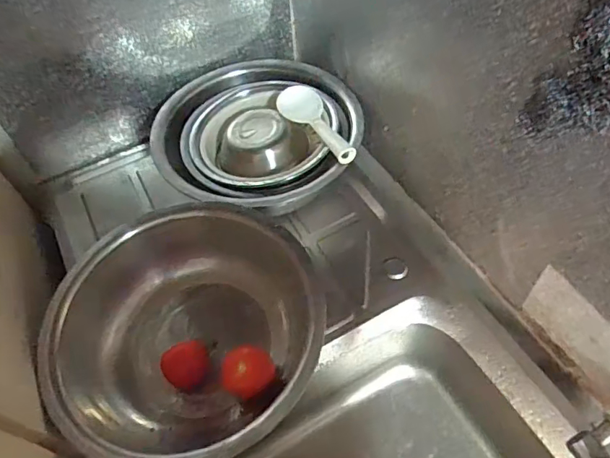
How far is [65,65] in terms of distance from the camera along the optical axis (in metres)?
0.735

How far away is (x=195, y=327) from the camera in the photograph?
689mm

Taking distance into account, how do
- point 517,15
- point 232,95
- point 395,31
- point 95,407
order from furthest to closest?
point 232,95 > point 395,31 > point 95,407 > point 517,15

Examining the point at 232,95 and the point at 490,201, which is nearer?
the point at 490,201

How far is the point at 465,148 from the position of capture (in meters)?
0.588

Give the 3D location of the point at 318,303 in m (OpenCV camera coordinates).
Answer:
(0.017, 0.091, 0.570)

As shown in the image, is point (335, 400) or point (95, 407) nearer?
point (95, 407)

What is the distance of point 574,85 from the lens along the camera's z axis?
37.7cm

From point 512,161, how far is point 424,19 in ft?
0.643

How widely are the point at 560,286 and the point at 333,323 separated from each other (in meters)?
0.300

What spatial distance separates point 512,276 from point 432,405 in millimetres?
257

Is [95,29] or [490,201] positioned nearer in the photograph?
[490,201]

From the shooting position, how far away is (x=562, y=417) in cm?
56.0

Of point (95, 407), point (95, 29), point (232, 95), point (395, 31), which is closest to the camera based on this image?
point (95, 407)

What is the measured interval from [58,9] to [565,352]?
0.836 meters

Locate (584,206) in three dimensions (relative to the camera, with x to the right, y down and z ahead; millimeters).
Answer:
(274, -22, 455)

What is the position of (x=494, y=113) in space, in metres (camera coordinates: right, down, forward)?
(0.209, -0.127, 0.513)

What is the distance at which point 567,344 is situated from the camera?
22.42 inches

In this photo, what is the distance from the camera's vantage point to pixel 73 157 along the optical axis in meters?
0.839

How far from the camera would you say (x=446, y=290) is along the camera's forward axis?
686 mm

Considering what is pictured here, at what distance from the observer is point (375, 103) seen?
0.747 m

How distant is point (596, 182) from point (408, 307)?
0.303 m

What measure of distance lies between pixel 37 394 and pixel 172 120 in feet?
1.477
